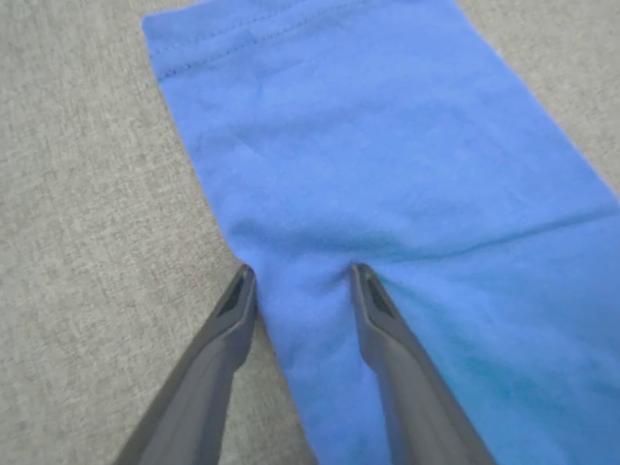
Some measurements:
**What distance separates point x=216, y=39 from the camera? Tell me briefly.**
Point x=216, y=39 appears at a camera distance of 4.6 inches.

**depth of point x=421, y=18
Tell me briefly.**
The distance from the camera to point x=421, y=18 is 5.0 inches.

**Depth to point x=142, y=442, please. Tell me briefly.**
The camera's distance to point x=142, y=442 comes out to 2.2 inches.

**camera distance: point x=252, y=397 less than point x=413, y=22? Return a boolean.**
True

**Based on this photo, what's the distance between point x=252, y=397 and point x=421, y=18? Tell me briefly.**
From point x=252, y=397 to point x=421, y=18 it is 6.0 inches.

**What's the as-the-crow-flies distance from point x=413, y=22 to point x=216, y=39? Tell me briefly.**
From point x=413, y=22 to point x=216, y=39 it is 3.1 inches.

